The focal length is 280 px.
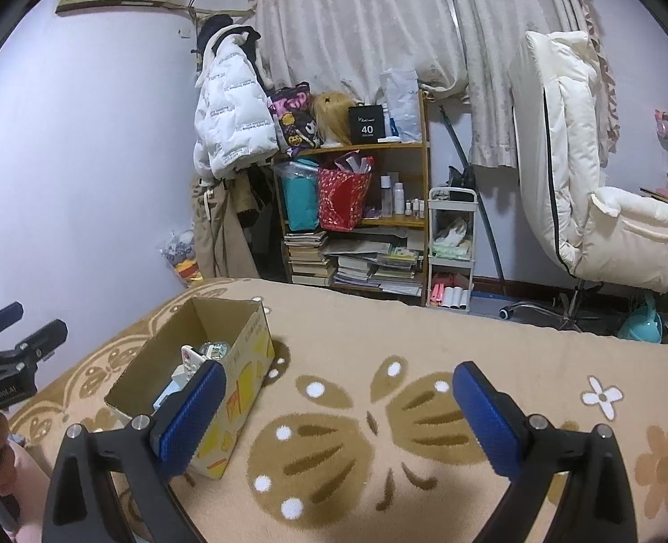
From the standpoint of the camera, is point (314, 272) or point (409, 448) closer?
point (409, 448)

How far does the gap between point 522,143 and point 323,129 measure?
2.788 ft

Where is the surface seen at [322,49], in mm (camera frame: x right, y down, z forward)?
(-63, -1093, 1033)

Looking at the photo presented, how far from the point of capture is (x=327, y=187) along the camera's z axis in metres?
1.077

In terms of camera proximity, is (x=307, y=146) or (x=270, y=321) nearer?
(x=270, y=321)

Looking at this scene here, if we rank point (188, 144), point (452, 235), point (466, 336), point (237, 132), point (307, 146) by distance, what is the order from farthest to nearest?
1. point (188, 144)
2. point (307, 146)
3. point (452, 235)
4. point (237, 132)
5. point (466, 336)

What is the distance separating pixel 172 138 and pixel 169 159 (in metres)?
0.130

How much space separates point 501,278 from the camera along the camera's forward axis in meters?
1.251

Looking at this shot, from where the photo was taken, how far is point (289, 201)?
120.3 centimetres

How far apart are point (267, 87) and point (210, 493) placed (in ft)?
5.163

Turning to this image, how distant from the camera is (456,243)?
1059mm

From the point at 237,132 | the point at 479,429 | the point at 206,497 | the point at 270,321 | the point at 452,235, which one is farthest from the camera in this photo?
the point at 452,235

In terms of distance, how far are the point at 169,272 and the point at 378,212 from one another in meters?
1.159

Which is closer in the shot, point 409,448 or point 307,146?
point 409,448

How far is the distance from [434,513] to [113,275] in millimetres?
1505

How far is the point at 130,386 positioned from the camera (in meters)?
0.273

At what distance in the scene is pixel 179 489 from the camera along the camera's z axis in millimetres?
220

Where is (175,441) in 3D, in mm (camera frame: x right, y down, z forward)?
(-47, 50, 60)

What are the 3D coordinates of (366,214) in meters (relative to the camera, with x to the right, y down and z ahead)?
(0.139, -0.248, 1.189)

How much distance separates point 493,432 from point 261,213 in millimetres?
1466

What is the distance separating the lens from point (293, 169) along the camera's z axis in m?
1.151

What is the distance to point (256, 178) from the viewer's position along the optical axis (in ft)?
4.401

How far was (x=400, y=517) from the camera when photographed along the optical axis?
19.2 cm
